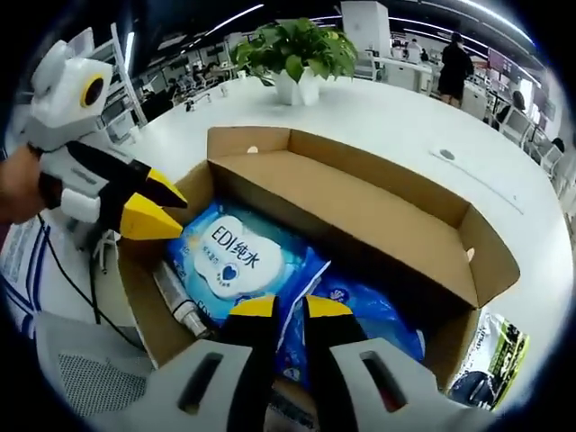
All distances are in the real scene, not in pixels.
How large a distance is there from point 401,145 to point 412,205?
0.192 meters

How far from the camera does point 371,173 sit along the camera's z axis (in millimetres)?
233

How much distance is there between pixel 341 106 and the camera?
48.9 cm

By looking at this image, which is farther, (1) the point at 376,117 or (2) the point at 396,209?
(1) the point at 376,117

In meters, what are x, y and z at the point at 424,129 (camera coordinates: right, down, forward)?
(0.353, -0.217, 0.365)

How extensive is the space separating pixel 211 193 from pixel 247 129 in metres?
0.099

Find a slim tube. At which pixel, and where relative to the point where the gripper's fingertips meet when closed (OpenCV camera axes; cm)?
(178,301), offset (-12.5, 3.7, 2.9)

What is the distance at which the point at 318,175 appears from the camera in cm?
21.7

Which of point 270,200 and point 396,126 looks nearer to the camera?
point 270,200

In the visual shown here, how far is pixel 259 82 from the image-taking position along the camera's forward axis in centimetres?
96.8

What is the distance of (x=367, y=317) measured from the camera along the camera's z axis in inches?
4.33

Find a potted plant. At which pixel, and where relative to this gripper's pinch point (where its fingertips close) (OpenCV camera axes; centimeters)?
[297,55], offset (1.2, -46.4, 24.0)

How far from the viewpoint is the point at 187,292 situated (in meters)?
0.168

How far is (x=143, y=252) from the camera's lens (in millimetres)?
174

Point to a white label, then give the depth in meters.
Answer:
[236,256], 0.169 meters

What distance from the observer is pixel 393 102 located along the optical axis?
19.89 inches

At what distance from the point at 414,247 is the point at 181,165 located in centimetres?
47.7

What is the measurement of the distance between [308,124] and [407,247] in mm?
392

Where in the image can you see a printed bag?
(490, 359)

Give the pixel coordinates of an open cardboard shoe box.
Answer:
[487,261]

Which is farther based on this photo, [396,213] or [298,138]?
[298,138]

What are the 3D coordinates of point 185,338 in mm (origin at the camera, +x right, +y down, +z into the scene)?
(-97, 120, 131)
